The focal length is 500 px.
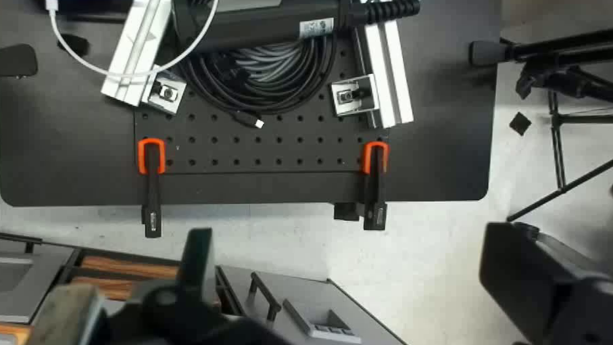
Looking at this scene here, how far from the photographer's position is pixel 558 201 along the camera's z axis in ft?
5.324

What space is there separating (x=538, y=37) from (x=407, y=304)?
0.892 m

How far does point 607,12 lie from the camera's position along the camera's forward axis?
162.0 centimetres

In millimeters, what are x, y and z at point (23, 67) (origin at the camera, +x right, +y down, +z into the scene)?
(-299, -111, 510)

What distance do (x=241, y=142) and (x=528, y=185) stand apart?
1.250 m

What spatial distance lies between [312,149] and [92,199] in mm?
262

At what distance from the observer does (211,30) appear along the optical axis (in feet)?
1.671

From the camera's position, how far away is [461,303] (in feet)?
5.054

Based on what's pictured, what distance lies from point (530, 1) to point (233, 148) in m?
1.306

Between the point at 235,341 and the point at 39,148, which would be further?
the point at 39,148

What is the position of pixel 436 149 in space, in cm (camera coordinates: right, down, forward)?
(16.6, -2.9, 65.2)

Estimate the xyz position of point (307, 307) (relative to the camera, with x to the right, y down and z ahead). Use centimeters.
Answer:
(0.1, 30.1, 109.5)

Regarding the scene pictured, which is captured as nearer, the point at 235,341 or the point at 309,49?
the point at 235,341

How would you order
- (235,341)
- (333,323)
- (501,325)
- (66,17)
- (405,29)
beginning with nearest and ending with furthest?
(235,341)
(66,17)
(405,29)
(333,323)
(501,325)

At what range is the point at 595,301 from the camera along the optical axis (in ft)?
0.377

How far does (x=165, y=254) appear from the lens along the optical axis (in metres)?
1.277

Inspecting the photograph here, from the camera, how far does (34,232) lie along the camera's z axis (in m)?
1.202

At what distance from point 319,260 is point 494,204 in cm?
57.1

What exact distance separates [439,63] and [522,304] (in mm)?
542

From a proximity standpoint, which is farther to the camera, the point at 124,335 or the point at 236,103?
the point at 236,103

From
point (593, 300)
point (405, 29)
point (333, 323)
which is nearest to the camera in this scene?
point (593, 300)

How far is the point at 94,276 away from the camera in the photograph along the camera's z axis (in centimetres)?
107.4

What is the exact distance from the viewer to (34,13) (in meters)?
0.517
